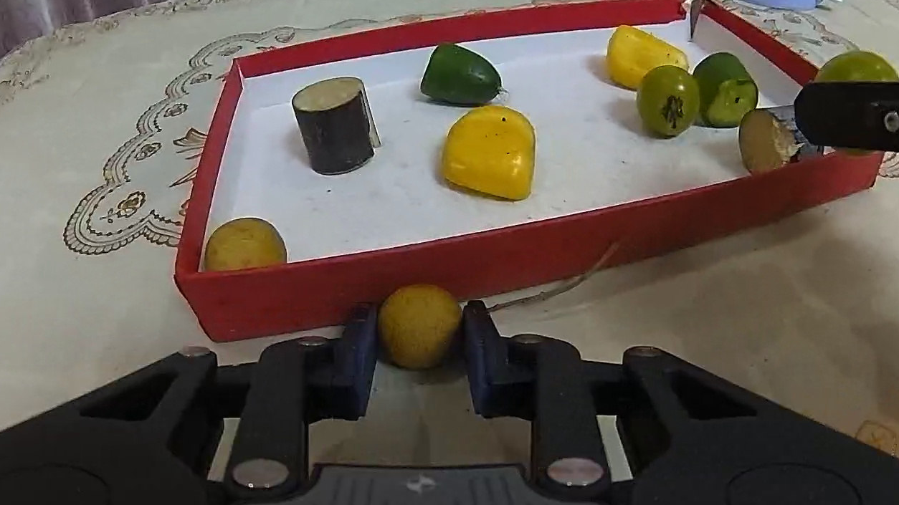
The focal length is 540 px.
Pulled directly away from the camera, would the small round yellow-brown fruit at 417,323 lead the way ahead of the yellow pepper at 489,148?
no
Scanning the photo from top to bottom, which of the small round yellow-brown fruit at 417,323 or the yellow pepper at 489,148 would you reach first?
the yellow pepper
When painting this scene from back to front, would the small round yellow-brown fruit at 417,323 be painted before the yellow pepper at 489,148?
no
